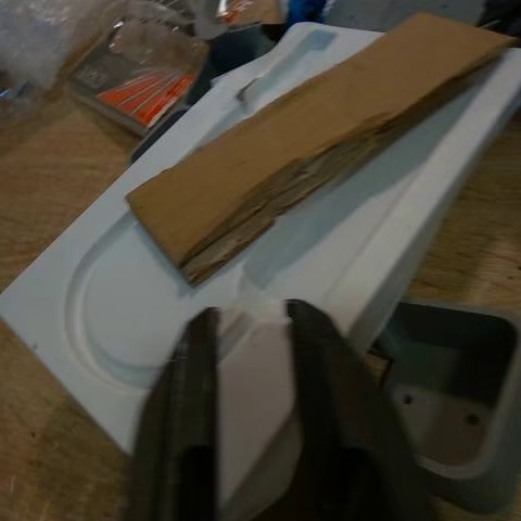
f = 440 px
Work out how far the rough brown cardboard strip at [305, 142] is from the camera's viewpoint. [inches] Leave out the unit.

5.9

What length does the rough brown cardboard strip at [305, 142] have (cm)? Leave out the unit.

13.8

